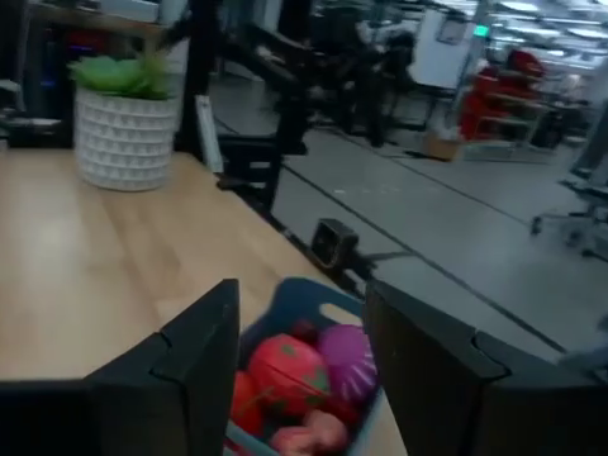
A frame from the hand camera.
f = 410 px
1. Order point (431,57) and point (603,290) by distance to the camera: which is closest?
Point (603,290).
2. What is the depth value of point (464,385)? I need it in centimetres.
~7 cm.
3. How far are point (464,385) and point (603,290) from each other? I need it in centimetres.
~324 cm.
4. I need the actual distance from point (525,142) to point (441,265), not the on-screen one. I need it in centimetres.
~276 cm.
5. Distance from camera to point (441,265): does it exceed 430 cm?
No.
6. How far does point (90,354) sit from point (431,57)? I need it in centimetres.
~436 cm.
